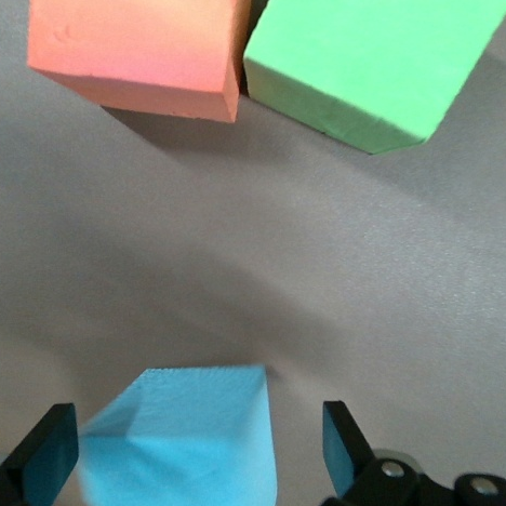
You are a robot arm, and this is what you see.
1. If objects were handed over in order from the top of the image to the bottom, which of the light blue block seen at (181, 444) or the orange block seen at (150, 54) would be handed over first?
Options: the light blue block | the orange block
the orange block
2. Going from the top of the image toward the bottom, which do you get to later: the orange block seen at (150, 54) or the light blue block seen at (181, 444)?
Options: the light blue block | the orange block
the light blue block
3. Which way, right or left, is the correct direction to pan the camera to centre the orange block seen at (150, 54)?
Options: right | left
left
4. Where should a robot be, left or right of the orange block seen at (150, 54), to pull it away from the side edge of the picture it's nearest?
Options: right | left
right
